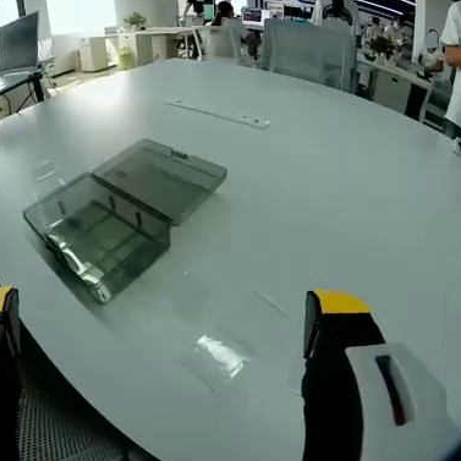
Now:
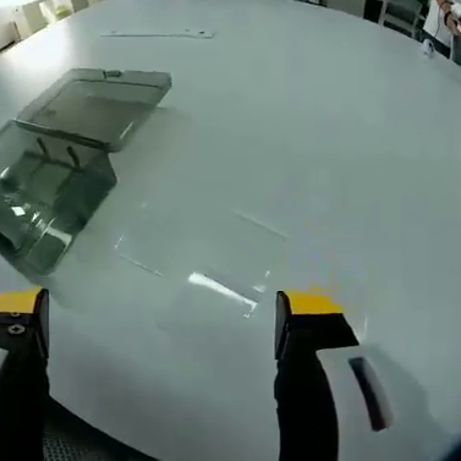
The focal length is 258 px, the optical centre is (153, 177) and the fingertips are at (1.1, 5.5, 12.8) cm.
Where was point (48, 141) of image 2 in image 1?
[118, 200]
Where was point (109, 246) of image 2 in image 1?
[156, 296]
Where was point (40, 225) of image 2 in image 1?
[104, 268]
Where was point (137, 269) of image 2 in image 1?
[174, 316]
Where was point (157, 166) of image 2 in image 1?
[203, 242]
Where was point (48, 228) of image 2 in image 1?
[112, 272]
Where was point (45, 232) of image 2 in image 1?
[109, 275]
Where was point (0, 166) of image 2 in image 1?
[69, 207]
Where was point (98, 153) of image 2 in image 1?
[162, 224]
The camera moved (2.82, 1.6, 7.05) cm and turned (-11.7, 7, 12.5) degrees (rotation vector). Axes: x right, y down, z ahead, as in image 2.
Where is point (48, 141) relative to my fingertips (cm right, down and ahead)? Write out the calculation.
In image 1: (118, 200)
Lens distortion: too large to triangulate
Estimated depth ≈ 25.9 cm
Right of the camera ≈ -11.3 cm
Down from the camera ≈ -3.9 cm
From the fingertips = (right, down, depth) - fingertips = (-11.3, -3.9, 25.9) - (1.1, 5.5, 12.8) = (-12.4, -9.4, 13.1) cm
Would the fingertips close on that exact spot? no
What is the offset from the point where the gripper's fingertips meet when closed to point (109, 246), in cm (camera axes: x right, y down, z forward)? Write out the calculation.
In image 1: (156, 296)
Lens distortion: too large to triangulate
Estimated depth ≈ 19.9 cm
Right of the camera ≈ -3.5 cm
Down from the camera ≈ 5.5 cm
From the fingertips = (right, down, depth) - fingertips = (-3.5, 5.5, 19.9) - (1.1, 5.5, 12.8) = (-4.6, 0.0, 7.1) cm
Would the fingertips close on that exact spot? no
